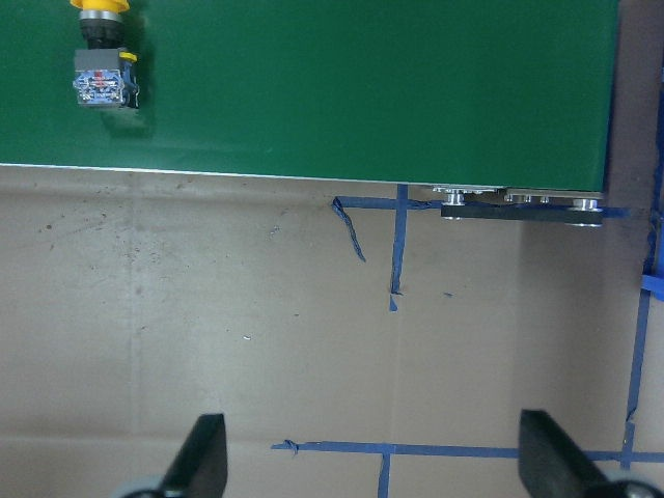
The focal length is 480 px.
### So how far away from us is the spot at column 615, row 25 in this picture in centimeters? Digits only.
36.9

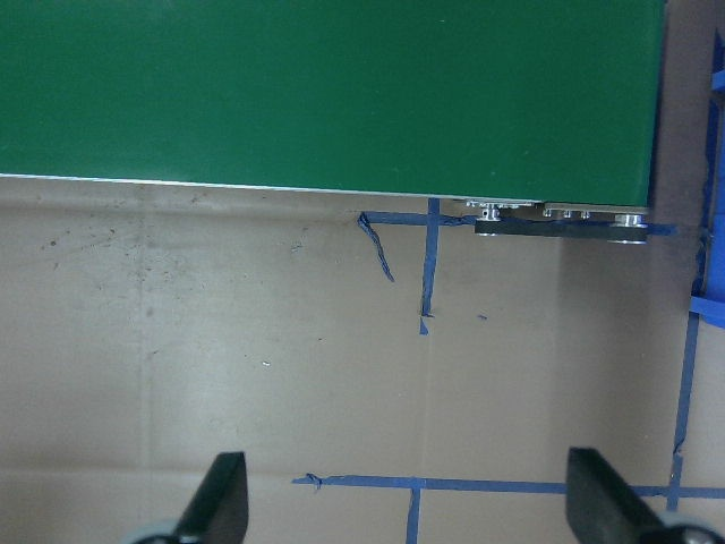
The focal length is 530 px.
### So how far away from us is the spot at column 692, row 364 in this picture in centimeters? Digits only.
47.3

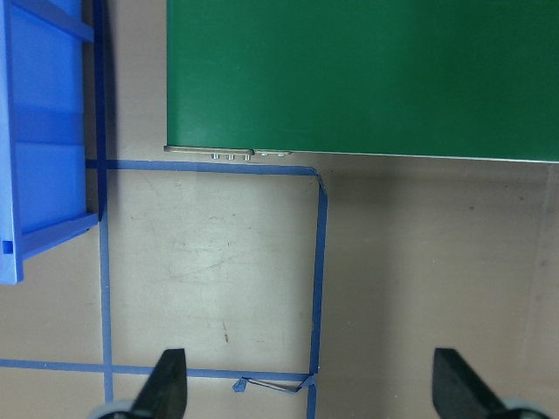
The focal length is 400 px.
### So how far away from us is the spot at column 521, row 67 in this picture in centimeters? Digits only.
34.7

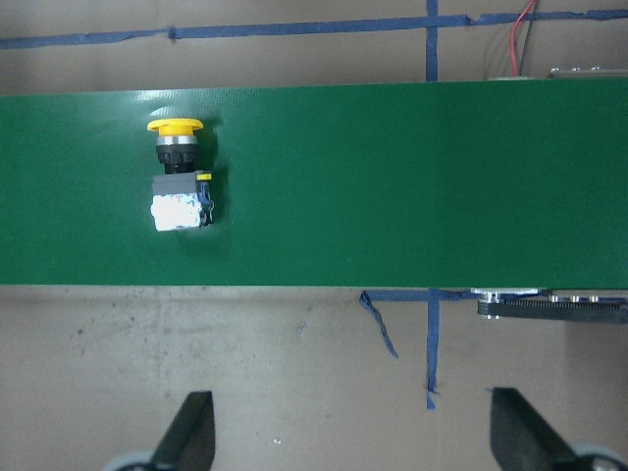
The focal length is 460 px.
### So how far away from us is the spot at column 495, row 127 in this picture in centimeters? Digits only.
33.0

